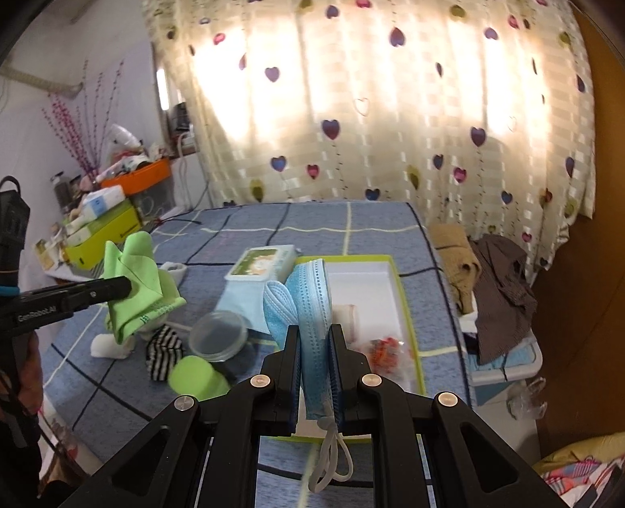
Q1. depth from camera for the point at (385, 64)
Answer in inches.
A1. Somewhere near 19.7 inches.

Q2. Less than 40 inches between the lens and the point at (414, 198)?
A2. yes

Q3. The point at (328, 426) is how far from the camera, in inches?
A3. The depth is 4.4 inches.

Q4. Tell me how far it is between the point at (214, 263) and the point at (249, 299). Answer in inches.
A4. They're about 8.6 inches apart.

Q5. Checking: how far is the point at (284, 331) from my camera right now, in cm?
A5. Around 12.4 centimetres.

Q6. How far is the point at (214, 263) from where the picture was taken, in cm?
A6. It's roughly 47.8 centimetres from the lens.

